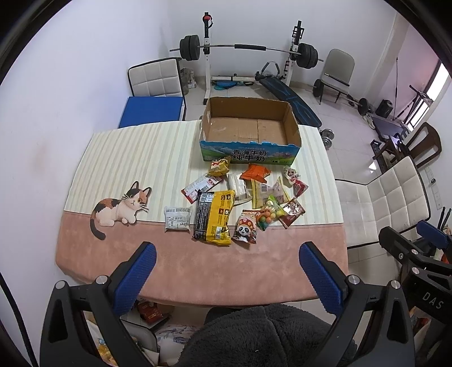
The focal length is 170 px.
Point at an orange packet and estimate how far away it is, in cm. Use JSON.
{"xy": [254, 173], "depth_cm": 55.1}
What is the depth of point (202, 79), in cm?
200.1
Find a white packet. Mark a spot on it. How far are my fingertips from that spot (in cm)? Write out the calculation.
Where the fingertips would meet: pixel (226, 236), depth ≈ 13.1 cm
White packet: pixel (178, 218), depth ≈ 51.3 cm
Ahead = object depth - fingertip depth = 51.3 - 13.1 = 38.2 cm
Right of the fingertips ≈ -14.7 cm
Down from the fingertips ≈ 4.7 cm
Straight-line distance = √(ahead² + right² + down²) = √(38.2² + (-14.7)² + 4.7²) = 41.2 cm
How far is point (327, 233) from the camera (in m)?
0.51
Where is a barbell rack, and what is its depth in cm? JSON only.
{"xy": [249, 47], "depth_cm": 133.8}
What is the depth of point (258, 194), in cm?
55.0
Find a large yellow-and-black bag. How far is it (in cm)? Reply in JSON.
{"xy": [215, 216], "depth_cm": 50.4}
